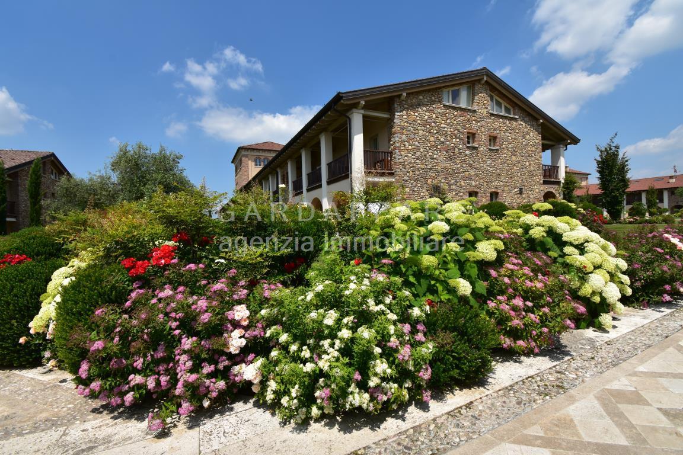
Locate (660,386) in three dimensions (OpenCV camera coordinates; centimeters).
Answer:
(294, 146, 275)

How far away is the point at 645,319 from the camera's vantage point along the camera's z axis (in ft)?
15.3

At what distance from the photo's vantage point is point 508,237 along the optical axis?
161 inches

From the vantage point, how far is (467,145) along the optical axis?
44.7 feet

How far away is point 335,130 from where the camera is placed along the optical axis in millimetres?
13328

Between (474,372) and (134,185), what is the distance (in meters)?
21.4

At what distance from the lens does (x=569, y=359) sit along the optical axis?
332cm

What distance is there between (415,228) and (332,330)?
5.91 ft

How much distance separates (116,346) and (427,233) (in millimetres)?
3362

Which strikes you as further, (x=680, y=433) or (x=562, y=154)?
(x=562, y=154)

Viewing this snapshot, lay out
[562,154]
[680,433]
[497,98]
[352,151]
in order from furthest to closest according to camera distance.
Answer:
[562,154]
[497,98]
[352,151]
[680,433]

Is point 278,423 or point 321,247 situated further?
point 321,247

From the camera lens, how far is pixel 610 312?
472 centimetres

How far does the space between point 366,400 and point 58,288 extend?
4.02m

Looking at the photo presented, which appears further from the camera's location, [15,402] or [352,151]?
[352,151]

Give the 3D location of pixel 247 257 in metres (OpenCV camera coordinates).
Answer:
(-1.11, 0.35, 3.54)

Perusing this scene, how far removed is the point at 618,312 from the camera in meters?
4.34

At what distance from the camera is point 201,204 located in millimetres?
3957

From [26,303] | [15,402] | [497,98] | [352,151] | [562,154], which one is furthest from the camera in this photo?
[562,154]

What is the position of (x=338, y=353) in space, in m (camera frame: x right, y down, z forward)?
(-0.02, 1.00, 2.39)

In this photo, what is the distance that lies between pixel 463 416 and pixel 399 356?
27.2 inches

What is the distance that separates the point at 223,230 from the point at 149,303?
1.51 meters

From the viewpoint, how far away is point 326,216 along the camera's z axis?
16.6 feet
